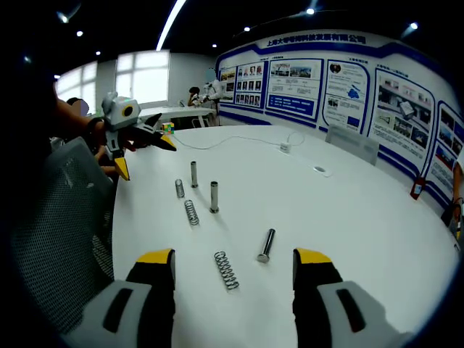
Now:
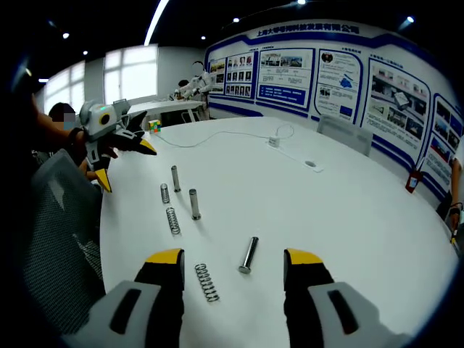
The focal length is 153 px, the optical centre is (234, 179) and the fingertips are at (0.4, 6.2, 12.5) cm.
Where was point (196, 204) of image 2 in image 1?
[215, 197]
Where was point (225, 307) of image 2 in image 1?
[243, 296]
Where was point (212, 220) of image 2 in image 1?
[229, 214]
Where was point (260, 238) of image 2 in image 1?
[276, 231]
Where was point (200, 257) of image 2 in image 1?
[219, 246]
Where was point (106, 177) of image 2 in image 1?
[125, 165]
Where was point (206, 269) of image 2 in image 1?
[225, 257]
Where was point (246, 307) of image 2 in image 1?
[264, 295]
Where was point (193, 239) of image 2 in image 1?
[211, 230]
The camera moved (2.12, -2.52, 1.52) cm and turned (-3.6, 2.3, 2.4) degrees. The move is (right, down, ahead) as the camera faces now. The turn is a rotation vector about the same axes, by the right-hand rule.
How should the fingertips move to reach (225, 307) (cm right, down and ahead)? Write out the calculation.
Same point in image 1: (243, 296)
Lens distortion: too large to triangulate
Depth by eye: about 13.3 cm
Right of the camera: about -1.1 cm
Down from the camera: about 15.2 cm
Offset = (right, down, depth) - fingertips = (-1.1, 15.2, 13.3) - (0.4, 6.2, 12.5) = (-1.5, 9.0, 0.8) cm
Is that point where the fingertips would close? no
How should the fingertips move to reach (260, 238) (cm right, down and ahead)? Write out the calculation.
Same point in image 1: (276, 231)
Lens distortion: small
With the camera's turn undone = (276, 231) rotated by (3.6, -2.3, -2.4) degrees = (271, 218)
Parallax in y = 218 - 238 = -20 px
Pixels from centre = 218 - 179 = 39 px
Depth = (focal length * move down - pixels from centre * move ahead) / parallax = (153 * (-2.52) - 39 * 1.52) / (-20) = (-385.56 - 59.28) / (-20) = -444.84 / (-20) = 22.2 cm
Right of the camera: about 4.0 cm
Down from the camera: about 9.2 cm
Offset = (right, down, depth) - fingertips = (4.0, 9.2, 22.2) - (0.4, 6.2, 12.5) = (3.6, 3.0, 9.7) cm
Is that point where the fingertips would close? no
